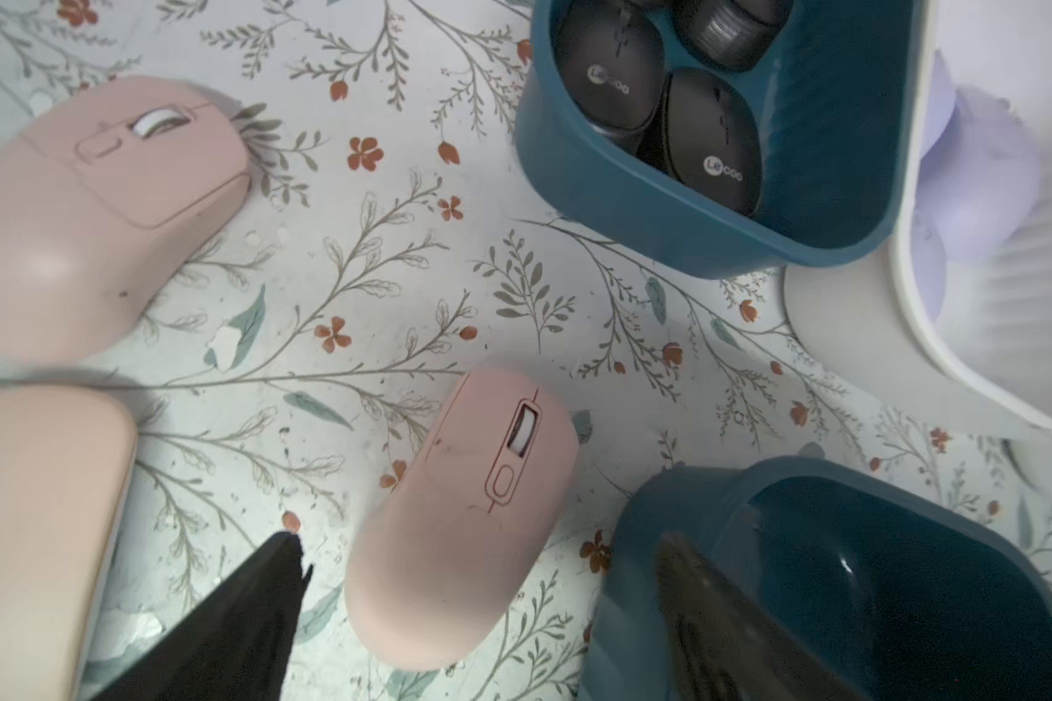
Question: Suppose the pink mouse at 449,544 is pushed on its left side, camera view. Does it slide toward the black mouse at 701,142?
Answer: Yes.

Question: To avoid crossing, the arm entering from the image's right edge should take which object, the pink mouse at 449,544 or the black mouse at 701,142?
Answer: The black mouse.

